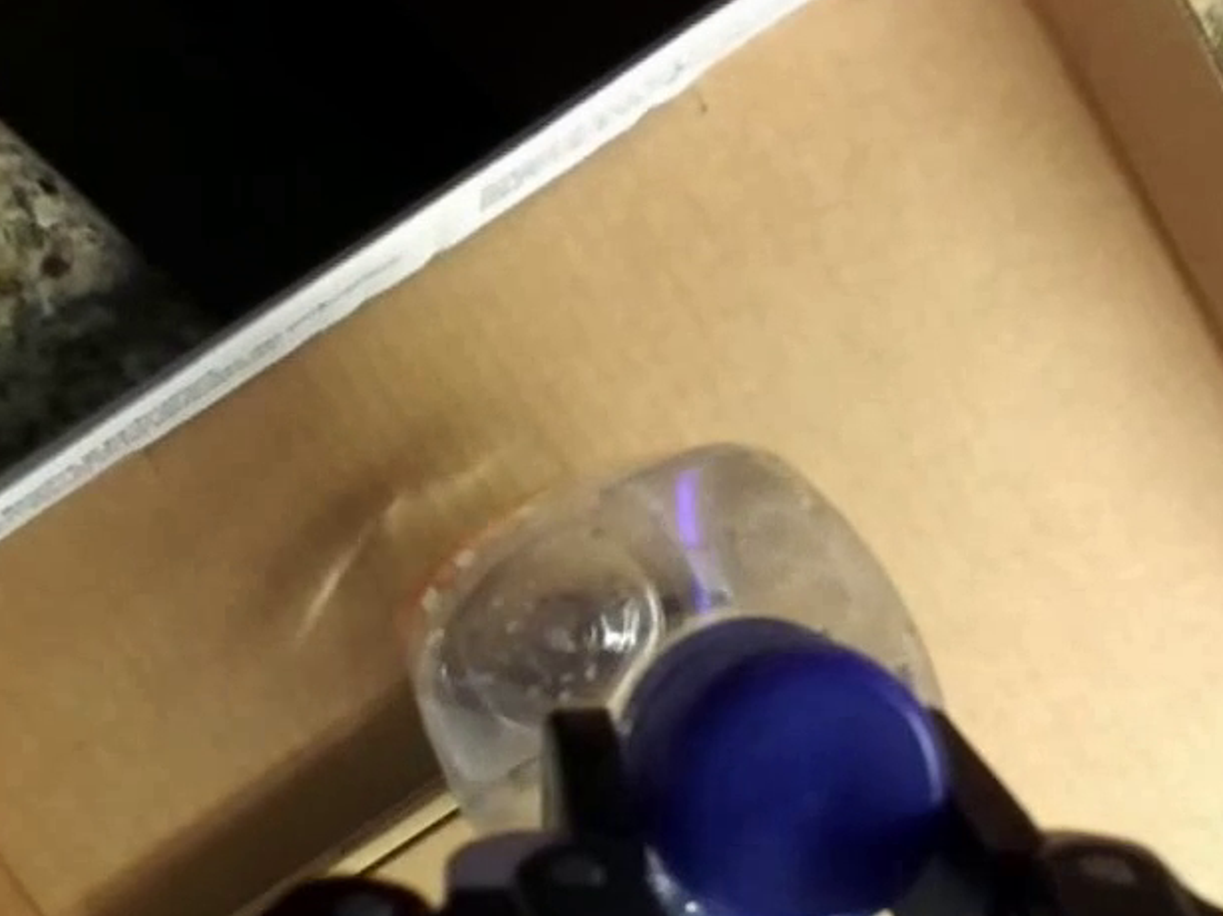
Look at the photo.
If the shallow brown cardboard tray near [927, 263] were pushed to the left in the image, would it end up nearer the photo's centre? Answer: Yes.
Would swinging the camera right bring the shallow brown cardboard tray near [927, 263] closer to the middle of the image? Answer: Yes.
